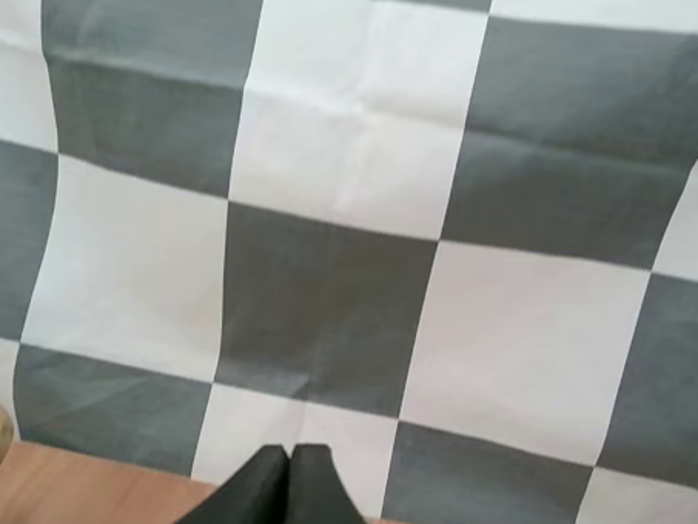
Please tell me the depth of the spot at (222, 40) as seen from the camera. about 43.5 cm
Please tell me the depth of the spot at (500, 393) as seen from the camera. about 45.5 cm
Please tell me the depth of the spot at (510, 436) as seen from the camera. about 45.7 cm
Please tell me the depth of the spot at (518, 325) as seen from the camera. about 44.3 cm
